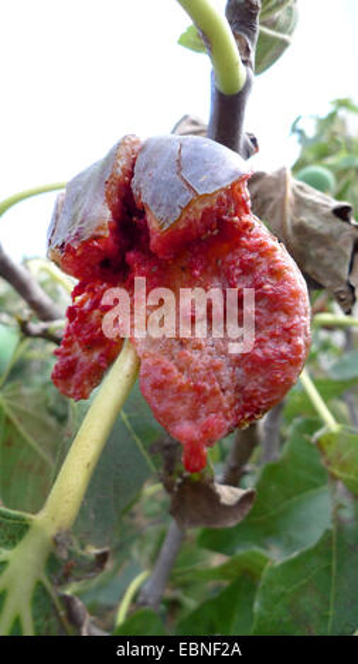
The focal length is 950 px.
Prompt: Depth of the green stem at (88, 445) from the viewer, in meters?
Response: 0.172

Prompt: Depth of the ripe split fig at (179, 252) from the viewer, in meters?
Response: 0.191

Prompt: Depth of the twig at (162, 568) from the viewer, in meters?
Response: 0.337

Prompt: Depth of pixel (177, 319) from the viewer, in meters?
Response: 0.186

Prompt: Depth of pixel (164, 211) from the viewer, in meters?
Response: 0.179

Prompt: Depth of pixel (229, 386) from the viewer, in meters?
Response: 0.184

